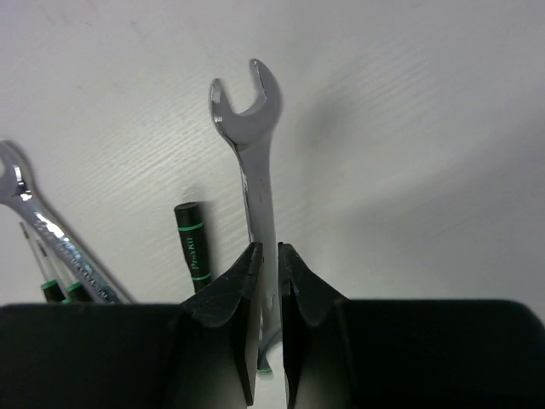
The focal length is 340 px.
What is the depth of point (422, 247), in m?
0.199
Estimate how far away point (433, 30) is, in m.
0.175
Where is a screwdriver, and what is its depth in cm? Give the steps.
Position in the image: (188, 213)
Endpoints: (183, 249), (207, 243)
Size in pixels = sqrt((207 - 183)^2 + (249 - 243)^2) = 25 px
Actual size ≈ 1.5 cm
Depth = focal length * actual size / size in pixels = 340 * 1.5 / 25 = 20.4 cm
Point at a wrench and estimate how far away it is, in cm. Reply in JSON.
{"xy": [20, 195], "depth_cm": 24.2}
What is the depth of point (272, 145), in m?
0.203
